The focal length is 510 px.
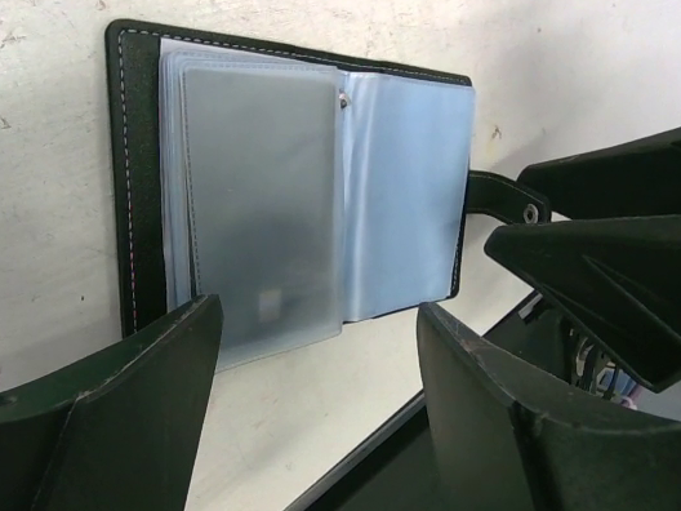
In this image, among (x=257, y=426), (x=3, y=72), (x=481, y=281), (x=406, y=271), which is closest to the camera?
(x=3, y=72)

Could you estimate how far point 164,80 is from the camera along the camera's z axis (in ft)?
0.47

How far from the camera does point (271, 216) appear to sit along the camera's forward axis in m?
0.17

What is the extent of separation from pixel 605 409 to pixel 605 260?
121 millimetres

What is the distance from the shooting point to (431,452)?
10.81 inches

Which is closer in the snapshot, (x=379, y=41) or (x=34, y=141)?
(x=34, y=141)

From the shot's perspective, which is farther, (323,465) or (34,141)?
(323,465)

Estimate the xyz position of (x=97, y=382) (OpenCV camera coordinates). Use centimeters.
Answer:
(-4.1, 2.1, 8.4)

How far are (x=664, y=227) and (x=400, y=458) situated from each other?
16.5cm

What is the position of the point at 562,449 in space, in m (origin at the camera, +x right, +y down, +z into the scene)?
(0.024, 0.021, 0.054)

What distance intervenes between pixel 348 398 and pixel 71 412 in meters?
0.17

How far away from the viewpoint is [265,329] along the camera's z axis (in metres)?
0.17

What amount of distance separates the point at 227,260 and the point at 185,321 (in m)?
0.04

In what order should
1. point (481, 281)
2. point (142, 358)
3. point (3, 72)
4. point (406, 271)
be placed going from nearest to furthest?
1. point (142, 358)
2. point (3, 72)
3. point (406, 271)
4. point (481, 281)

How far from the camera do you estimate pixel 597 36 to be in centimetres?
30.3

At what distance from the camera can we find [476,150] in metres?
0.25

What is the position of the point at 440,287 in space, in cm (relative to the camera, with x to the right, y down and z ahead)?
(4.6, 1.5, 23.6)

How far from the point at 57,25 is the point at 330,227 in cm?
10.1

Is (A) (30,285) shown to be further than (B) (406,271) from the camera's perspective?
No

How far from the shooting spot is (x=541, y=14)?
0.26m

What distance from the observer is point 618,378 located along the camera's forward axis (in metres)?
0.43

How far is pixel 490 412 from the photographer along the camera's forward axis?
8.0 centimetres

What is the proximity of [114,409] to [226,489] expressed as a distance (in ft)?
0.41
